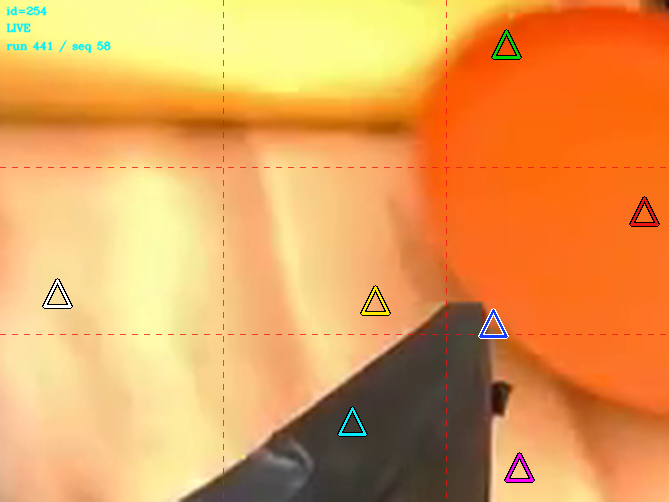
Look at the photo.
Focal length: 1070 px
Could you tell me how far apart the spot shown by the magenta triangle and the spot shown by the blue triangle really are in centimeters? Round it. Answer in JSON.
{"value_cm": 5}

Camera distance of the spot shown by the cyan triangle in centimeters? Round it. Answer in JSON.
{"value_cm": 8}

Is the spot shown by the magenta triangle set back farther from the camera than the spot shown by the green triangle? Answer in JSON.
{"value": false}

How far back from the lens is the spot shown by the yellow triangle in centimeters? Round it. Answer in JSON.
{"value_cm": 40}

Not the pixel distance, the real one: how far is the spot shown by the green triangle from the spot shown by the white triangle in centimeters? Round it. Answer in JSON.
{"value_cm": 19}

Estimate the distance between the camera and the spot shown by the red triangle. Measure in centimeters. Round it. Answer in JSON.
{"value_cm": 42}

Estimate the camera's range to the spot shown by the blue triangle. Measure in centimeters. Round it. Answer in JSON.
{"value_cm": 38}

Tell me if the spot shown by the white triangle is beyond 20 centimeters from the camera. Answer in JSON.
{"value": true}

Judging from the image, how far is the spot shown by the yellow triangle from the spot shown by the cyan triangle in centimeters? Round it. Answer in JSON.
{"value_cm": 32}

